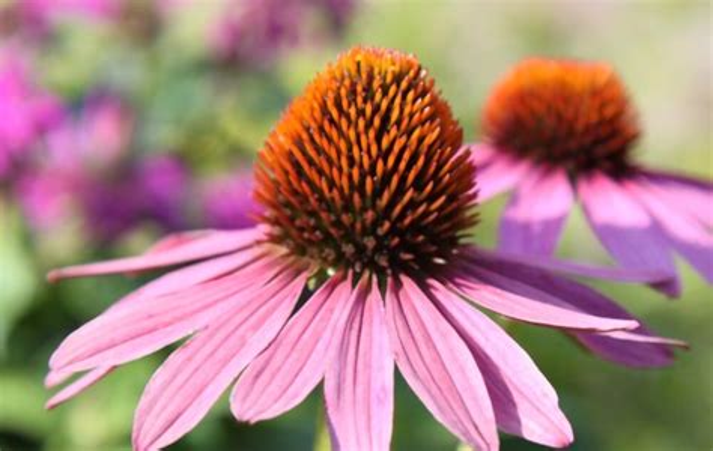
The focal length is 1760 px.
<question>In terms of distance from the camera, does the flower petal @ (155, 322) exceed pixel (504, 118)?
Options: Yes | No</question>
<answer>No</answer>
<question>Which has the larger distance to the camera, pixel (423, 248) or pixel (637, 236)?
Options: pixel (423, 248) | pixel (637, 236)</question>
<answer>pixel (637, 236)</answer>
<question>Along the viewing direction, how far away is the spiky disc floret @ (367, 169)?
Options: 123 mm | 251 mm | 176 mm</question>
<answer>251 mm</answer>
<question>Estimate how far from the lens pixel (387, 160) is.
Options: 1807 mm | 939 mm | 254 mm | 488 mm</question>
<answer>254 mm</answer>
